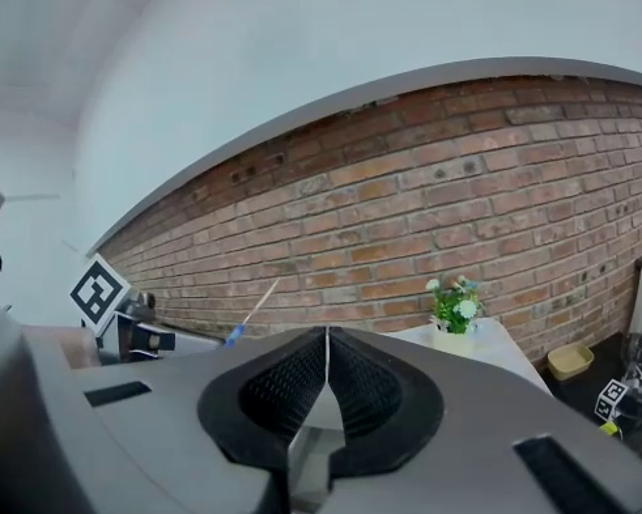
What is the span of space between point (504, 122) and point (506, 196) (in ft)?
0.71

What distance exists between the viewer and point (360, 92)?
0.36m

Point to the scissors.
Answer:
[250, 313]

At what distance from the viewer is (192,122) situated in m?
0.50

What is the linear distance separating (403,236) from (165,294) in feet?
4.17

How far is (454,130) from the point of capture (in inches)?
15.79

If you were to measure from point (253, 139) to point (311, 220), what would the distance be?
0.990 ft

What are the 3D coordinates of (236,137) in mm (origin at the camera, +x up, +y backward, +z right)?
(321, -463, -240)

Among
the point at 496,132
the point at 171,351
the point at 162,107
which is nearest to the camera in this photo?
the point at 171,351

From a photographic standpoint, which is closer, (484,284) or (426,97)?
(426,97)

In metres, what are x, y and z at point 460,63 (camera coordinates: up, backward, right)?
(0.418, -0.252, 0.308)

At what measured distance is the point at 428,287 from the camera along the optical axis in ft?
1.55

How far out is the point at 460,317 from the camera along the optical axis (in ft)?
1.26

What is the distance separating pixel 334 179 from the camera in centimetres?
54.6

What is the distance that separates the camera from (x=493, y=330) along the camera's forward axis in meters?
0.43

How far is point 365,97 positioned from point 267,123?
0.26 m

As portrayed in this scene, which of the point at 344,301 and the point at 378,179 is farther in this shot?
the point at 344,301

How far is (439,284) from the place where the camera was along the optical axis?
0.52 m
